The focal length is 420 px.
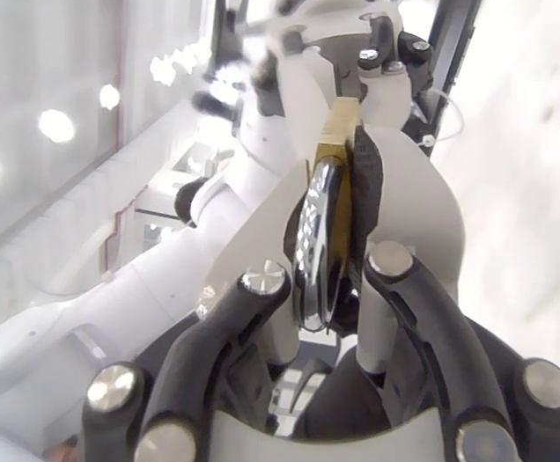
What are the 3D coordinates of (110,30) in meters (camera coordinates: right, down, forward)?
(-2.185, -2.562, 5.404)

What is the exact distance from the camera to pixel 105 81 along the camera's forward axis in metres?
5.682

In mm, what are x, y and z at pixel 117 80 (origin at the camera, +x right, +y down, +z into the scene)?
(-2207, -2042, 5829)

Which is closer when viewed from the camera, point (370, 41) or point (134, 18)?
point (370, 41)

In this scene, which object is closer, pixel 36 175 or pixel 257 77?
pixel 257 77

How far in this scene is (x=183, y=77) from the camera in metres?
6.327

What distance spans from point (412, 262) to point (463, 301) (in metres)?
0.321

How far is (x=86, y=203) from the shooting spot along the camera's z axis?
5.774 meters

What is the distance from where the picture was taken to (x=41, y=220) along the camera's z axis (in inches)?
212.40

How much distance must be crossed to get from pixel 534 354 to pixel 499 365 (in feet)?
0.793

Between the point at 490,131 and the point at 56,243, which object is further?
the point at 56,243

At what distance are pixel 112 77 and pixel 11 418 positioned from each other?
6.128 m

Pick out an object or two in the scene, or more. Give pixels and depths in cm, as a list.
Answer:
- lock (335, 132): 12.7 cm

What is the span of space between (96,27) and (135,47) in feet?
1.770

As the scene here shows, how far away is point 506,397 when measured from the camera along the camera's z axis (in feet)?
0.236

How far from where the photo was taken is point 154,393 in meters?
0.075

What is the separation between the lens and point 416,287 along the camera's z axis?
0.271 feet

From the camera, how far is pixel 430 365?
0.072 meters
